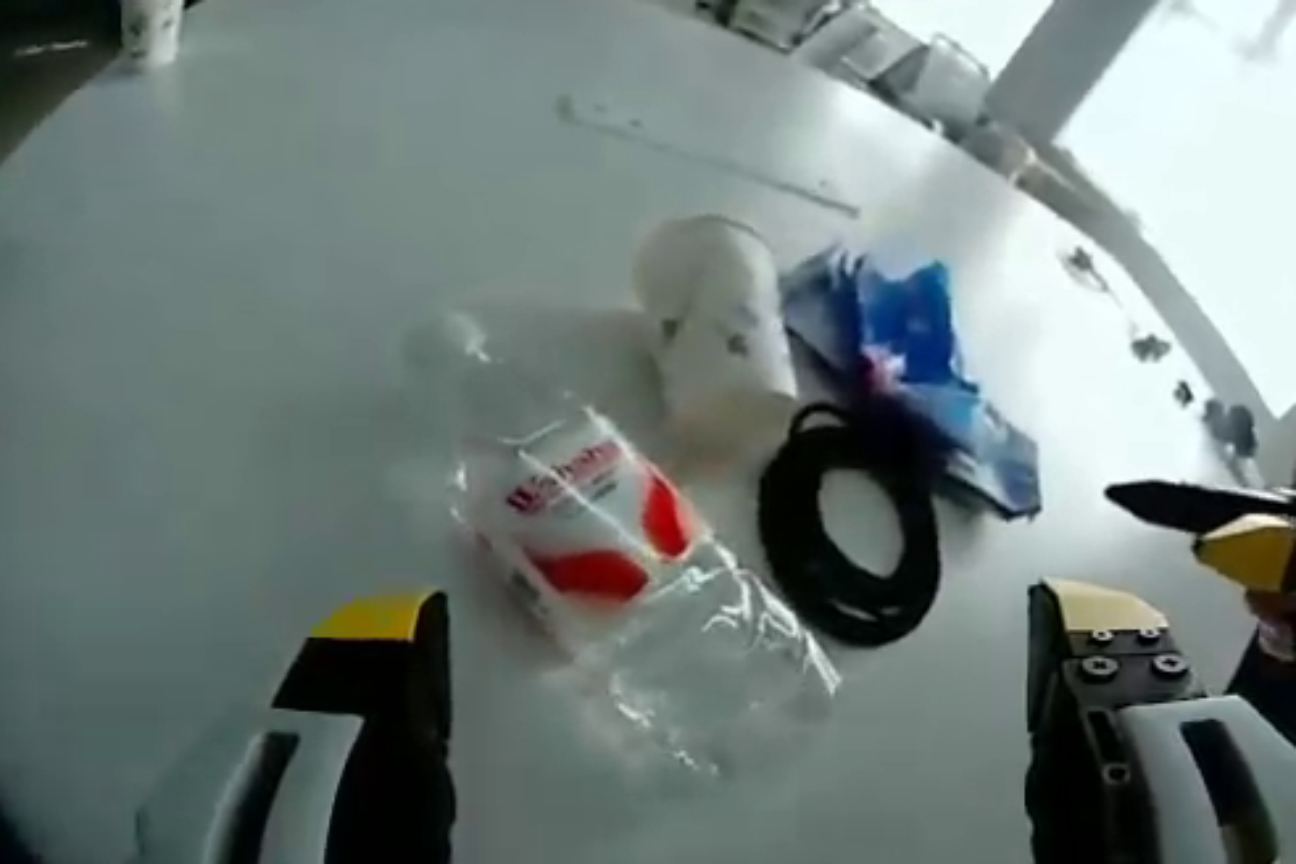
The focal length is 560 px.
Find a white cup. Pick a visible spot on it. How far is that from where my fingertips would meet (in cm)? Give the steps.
Where the fingertips would meet: at (711, 574), depth: about 12.4 cm
White cup: at (707, 283), depth: about 22.7 cm
Ahead = object depth - fingertip depth = 22.7 - 12.4 = 10.3 cm
Right of the fingertips: about -0.4 cm
Down from the fingertips: about -8.1 cm
Total distance = sqrt(ahead^2 + right^2 + down^2) = sqrt(10.3^2 + (-0.4)^2 + (-8.1)^2) = 13.1 cm
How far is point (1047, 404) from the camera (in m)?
0.46
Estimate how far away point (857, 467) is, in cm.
28.2
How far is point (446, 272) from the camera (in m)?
0.24
